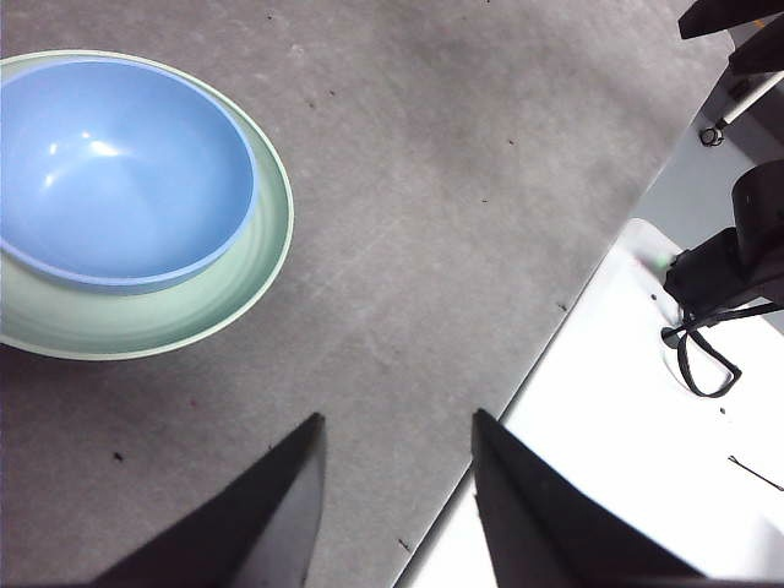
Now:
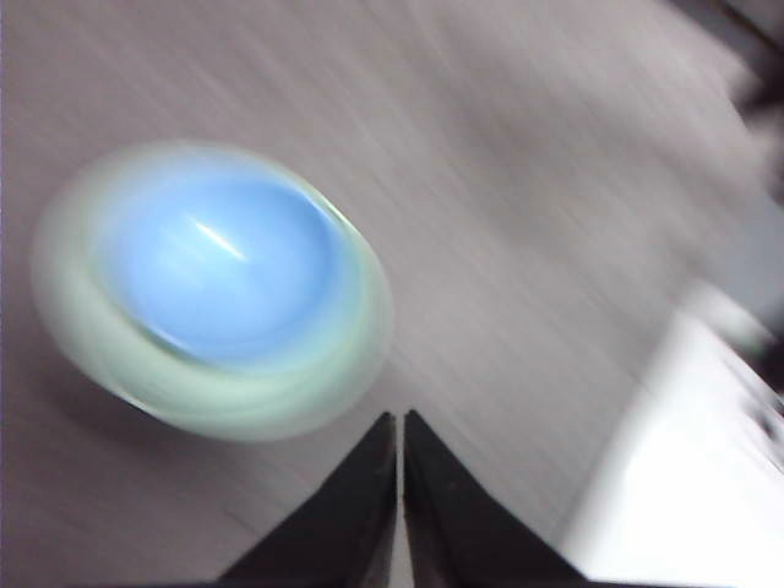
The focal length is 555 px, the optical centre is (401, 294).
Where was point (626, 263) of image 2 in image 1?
[563, 196]
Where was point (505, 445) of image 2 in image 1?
[429, 376]
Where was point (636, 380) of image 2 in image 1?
[563, 314]
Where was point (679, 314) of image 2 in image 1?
[609, 250]
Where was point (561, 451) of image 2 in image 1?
[486, 383]
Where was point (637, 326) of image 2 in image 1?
[569, 260]
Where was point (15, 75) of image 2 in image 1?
out of view
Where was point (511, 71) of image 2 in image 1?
out of view
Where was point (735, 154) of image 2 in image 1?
[676, 92]
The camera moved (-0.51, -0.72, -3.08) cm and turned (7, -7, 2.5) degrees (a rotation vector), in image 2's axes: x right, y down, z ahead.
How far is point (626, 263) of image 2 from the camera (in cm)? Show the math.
In image 1: (563, 196)
Lens distortion: small
With the camera's turn undone = (563, 196) rotated by (-7, 7, -2.5) degrees = (633, 253)
Parallax in y = 253 - 263 = -10 px
Pixels from centre = 253 - 294 = -41 px
Depth = (focal length × move down - pixels from centre × move ahead) / parallax = (555 × (-0.72) - (-41) × (-3.08)) / (-10) = (-399.6 - 126.28) / (-10) = -525.88 / (-10) = 52.6 cm
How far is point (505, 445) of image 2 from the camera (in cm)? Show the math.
In image 1: (429, 376)
Lens distortion: small
With the camera's turn undone = (429, 376) rotated by (-7, 7, -2.5) degrees = (505, 446)
Parallax in y = 446 - 445 = 1 px, too small to triangulate
Estimated depth ≈ 38.7 cm
